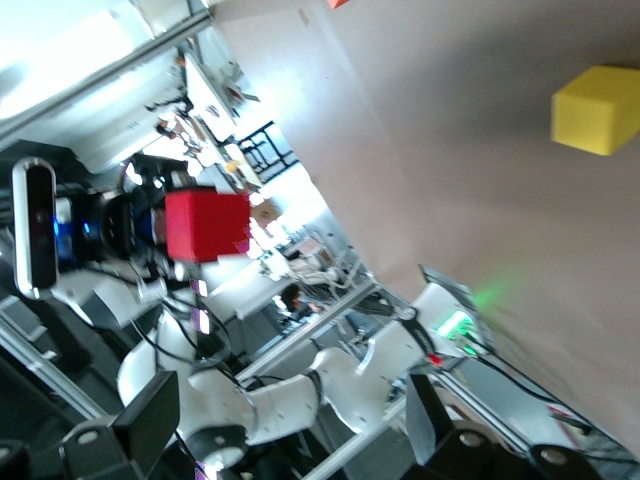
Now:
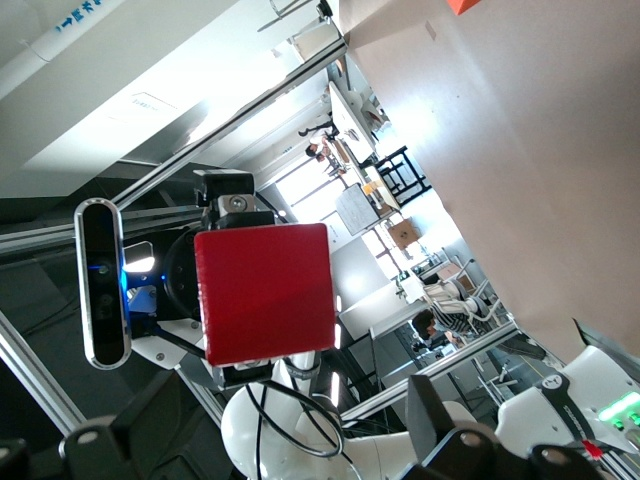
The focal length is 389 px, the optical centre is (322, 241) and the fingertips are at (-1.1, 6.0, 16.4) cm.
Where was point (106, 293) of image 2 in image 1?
[43, 234]
